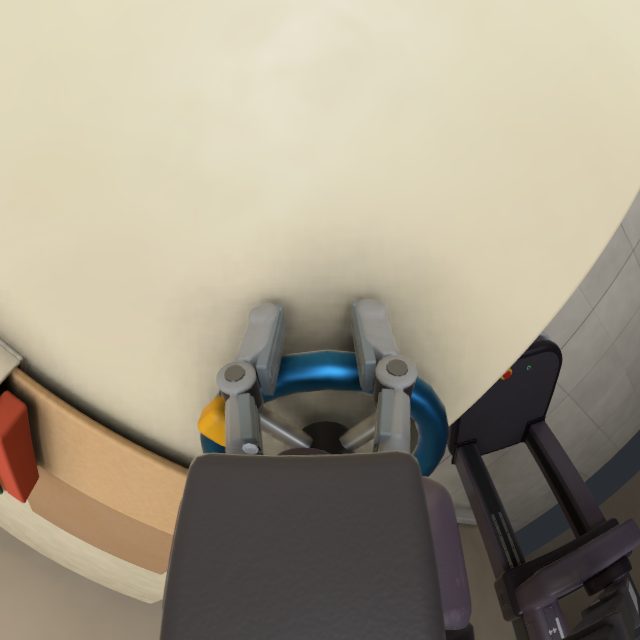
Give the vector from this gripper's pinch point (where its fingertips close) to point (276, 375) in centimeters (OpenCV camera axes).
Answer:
(-1.4, 1.4, -1.1)

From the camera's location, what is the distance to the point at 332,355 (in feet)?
0.393

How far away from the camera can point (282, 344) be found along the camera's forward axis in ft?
0.397

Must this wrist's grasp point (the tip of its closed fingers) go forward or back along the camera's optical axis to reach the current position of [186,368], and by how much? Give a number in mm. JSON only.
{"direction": "forward", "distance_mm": 26}

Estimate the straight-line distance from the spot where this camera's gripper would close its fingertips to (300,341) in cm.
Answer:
2.2

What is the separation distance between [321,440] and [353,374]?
0.150 feet

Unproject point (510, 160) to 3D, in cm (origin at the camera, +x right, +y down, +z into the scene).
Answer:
(7.8, -6.5, 10.2)

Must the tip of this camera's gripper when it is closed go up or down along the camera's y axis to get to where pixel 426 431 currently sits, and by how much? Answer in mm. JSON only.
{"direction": "down", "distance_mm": 46}

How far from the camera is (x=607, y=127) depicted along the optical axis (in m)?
0.089

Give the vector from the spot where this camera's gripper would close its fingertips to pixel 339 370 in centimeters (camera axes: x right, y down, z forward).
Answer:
(0.8, 1.3, -0.3)

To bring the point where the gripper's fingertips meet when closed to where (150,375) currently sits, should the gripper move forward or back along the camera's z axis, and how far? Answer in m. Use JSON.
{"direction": "forward", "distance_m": 0.028}

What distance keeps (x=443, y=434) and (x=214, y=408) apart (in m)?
0.104

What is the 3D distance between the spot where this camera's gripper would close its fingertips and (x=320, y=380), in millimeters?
17

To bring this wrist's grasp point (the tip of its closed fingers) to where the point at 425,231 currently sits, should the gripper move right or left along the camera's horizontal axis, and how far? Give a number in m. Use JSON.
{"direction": "right", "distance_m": 0.043}

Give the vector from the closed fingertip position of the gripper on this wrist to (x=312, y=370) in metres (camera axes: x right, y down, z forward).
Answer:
(-0.002, 0.013, -0.003)

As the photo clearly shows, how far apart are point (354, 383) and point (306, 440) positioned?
44 mm

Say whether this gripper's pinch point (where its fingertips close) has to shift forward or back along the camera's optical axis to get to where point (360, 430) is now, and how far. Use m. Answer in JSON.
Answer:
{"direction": "forward", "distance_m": 0.019}

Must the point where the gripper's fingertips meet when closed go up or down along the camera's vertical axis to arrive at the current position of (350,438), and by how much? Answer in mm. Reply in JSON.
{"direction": "down", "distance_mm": 50}

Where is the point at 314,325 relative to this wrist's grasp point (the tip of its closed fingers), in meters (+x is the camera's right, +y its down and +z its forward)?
(-0.001, -0.003, 0.016)

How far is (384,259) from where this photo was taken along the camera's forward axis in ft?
0.404
